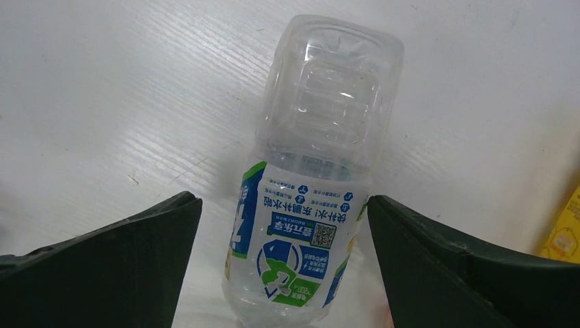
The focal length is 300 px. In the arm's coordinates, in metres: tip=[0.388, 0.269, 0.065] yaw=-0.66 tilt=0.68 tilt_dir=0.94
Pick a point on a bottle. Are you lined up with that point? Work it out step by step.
Bottle: at (335, 72)
Going straight down, the gripper lands at: (282, 198)
Gap right in the picture ≈ 0.031 m
Gap up in the picture ≈ 0.067 m
Picture right, in the arm's axes = (cos(yaw), sin(yaw)) = (cos(-0.66), sin(-0.66)) = (0.790, -0.613)
Picture up, in the arm's axes = (-sin(yaw), cos(yaw)) = (0.613, 0.790)
Move = gap right × picture right + gap up × picture up = 0.031 × (0.790, -0.613) + 0.067 × (0.613, 0.790) = (0.066, 0.034) m
New position = tip + move = (0.388, 0.269) + (0.066, 0.034) = (0.454, 0.303) m
Length of the move = √(0.066² + 0.034²) = 0.074 m
Lined up (within 0.02 m)? 0.074 ≥ 0.02, so no
